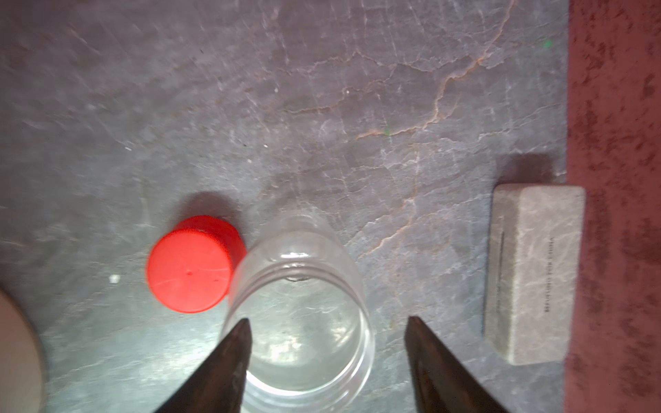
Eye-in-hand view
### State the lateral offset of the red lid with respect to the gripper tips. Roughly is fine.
103 millimetres left.

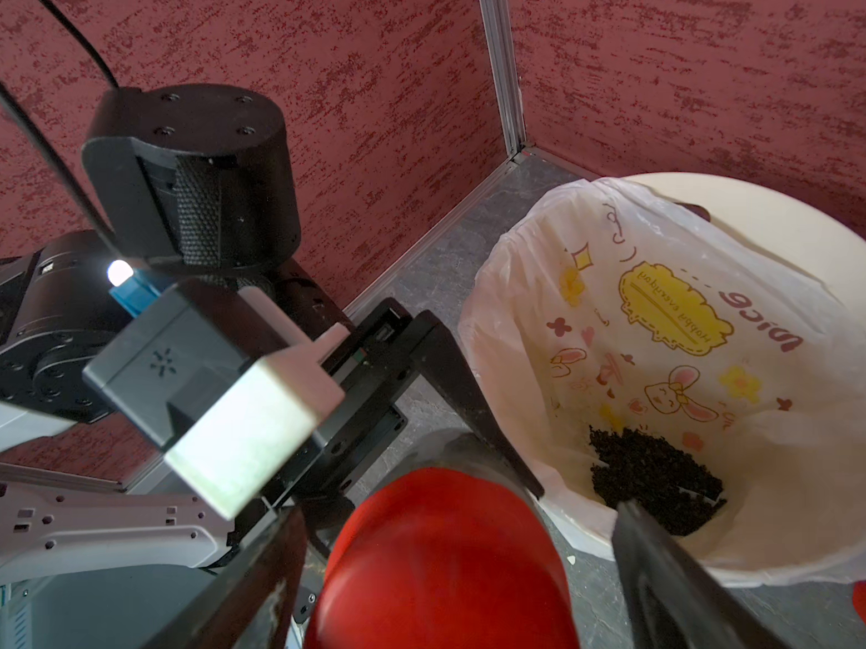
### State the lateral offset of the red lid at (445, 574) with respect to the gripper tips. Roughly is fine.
3 millimetres left.

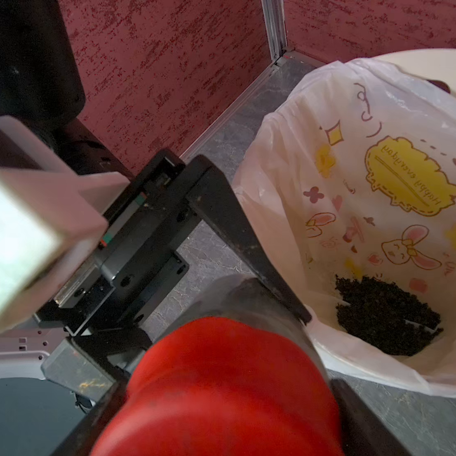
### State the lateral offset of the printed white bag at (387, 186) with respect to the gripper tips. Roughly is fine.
187 millimetres right.

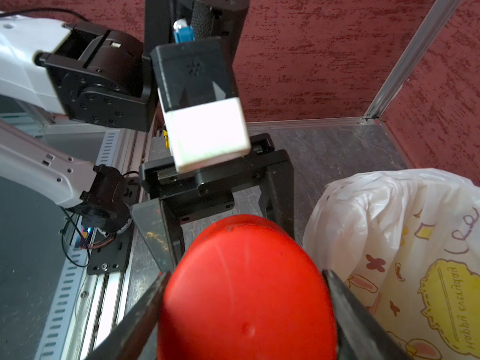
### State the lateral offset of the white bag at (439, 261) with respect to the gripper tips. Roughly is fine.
222 millimetres right.

